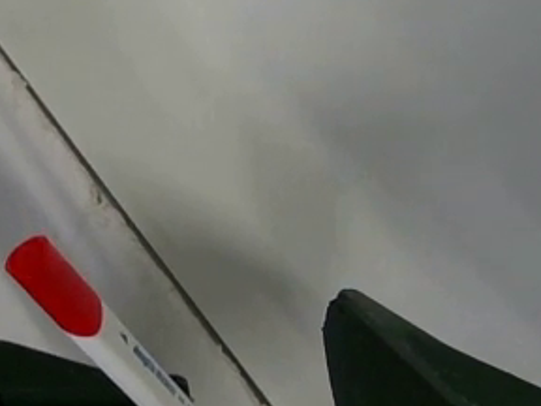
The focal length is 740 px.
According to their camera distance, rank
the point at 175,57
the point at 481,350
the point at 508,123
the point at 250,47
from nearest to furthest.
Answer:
1. the point at 508,123
2. the point at 481,350
3. the point at 250,47
4. the point at 175,57

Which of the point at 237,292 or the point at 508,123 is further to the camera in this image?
the point at 237,292

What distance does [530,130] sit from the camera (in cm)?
23.8

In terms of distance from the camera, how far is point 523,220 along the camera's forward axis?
0.25 m

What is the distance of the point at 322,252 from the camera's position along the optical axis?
30.7cm

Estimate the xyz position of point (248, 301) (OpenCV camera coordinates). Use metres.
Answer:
(-0.011, 0.045, 0.345)

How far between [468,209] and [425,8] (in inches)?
2.67

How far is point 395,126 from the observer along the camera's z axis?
268 millimetres

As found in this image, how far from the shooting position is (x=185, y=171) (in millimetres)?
349

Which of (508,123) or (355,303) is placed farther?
(508,123)

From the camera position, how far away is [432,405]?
0.10 metres

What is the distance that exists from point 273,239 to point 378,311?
19.3 centimetres

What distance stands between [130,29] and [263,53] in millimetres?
84

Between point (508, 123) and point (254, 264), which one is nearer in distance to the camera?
point (508, 123)

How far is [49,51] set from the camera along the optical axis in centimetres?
39.7

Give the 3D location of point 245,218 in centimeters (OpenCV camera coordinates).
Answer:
(-1.2, 0.7, 33.1)

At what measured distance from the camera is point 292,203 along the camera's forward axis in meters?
0.31

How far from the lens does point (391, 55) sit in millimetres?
261

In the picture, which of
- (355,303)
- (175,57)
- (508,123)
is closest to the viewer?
(355,303)

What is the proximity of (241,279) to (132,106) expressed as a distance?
0.332 ft

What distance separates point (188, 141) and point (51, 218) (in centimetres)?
13.9

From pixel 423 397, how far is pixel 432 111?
0.558ft

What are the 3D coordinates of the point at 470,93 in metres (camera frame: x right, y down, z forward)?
(0.063, -0.035, 0.246)
